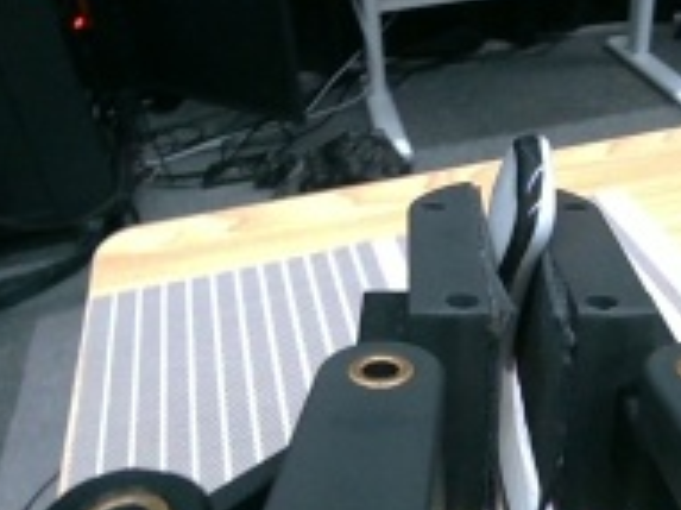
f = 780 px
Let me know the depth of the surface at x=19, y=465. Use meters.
About 1.24 meters.
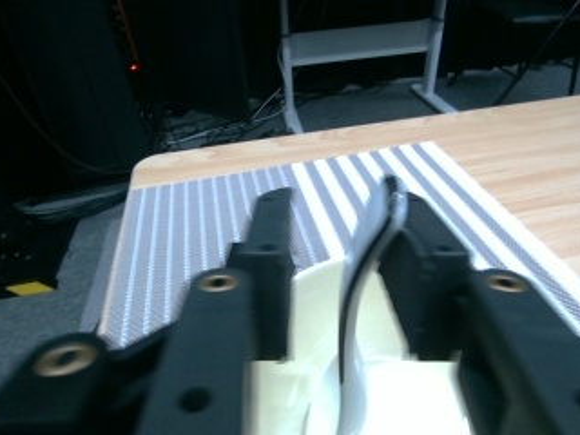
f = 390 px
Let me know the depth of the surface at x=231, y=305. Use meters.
About 0.07 meters.
